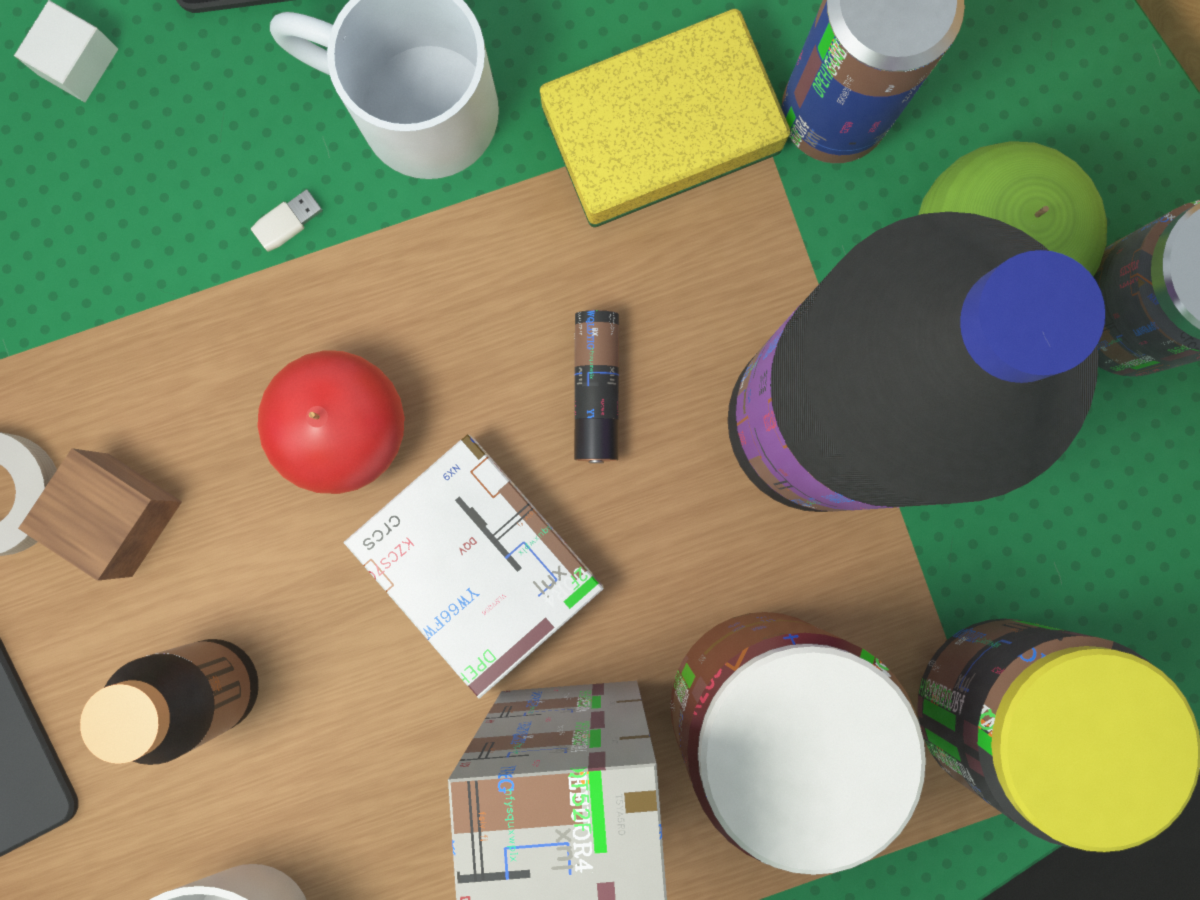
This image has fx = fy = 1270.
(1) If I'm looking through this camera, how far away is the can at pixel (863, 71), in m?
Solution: The camera is 0.499 m from the can at pixel (863, 71).
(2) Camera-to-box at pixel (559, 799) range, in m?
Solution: Roughly 0.393 m.
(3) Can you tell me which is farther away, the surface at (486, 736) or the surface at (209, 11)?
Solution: I'd go with the surface at (209, 11).
